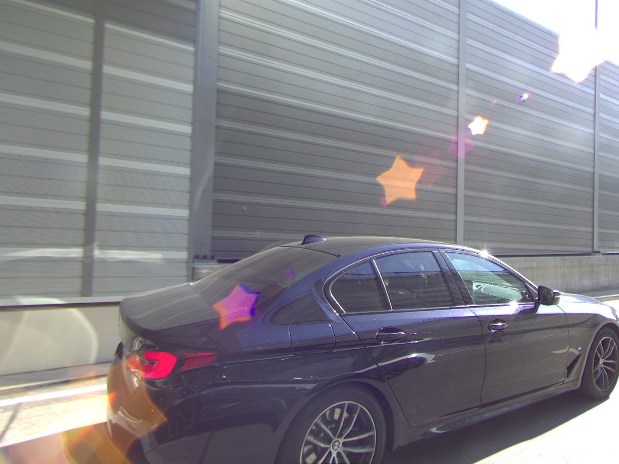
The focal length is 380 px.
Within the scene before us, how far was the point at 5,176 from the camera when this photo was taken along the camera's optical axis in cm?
412

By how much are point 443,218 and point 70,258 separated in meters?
5.96

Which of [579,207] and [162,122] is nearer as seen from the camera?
[162,122]

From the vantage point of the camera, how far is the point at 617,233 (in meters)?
10.2

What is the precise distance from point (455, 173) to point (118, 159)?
19.2ft

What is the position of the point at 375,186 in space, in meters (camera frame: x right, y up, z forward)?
(1.16, 0.76, 6.58)

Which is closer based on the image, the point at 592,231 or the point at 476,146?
the point at 476,146

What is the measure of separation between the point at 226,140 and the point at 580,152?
912 cm

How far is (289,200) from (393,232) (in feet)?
6.75

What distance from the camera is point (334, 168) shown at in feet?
20.4

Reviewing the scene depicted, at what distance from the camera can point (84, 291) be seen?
14.4 feet

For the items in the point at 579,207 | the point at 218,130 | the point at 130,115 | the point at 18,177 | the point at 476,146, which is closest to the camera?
the point at 18,177

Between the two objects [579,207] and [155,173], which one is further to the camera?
[579,207]

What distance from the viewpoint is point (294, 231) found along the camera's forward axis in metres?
5.91

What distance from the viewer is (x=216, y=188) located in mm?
5398

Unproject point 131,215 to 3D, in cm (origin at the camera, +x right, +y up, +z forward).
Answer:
(-207, 19, 462)

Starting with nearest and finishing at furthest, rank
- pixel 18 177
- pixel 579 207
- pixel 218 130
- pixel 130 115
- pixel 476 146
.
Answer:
1. pixel 18 177
2. pixel 130 115
3. pixel 218 130
4. pixel 476 146
5. pixel 579 207

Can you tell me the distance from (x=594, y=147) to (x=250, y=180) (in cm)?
949

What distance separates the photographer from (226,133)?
5.47 meters

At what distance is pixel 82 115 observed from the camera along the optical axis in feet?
14.6

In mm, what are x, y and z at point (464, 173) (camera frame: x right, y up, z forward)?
(3138, 1146, 7478)

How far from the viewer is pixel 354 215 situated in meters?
6.39

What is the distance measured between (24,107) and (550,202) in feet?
32.4
